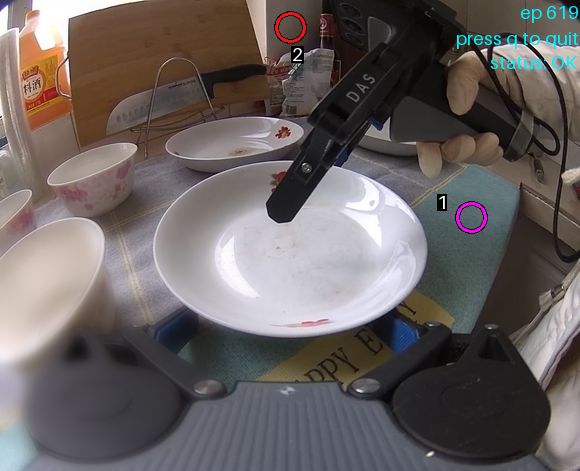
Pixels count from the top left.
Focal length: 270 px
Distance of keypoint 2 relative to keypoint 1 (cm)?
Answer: 57.8 cm.
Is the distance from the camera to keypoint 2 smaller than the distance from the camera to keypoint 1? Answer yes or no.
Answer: No.
